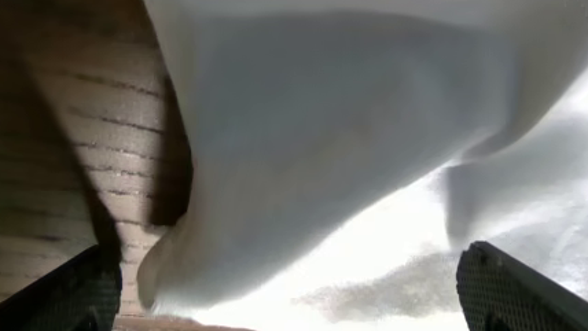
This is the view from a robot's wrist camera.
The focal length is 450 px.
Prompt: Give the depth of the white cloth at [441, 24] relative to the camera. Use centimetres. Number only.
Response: 7.8

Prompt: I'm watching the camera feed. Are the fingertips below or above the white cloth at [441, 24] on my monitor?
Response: below

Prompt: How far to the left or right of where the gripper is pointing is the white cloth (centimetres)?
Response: 2.7 right

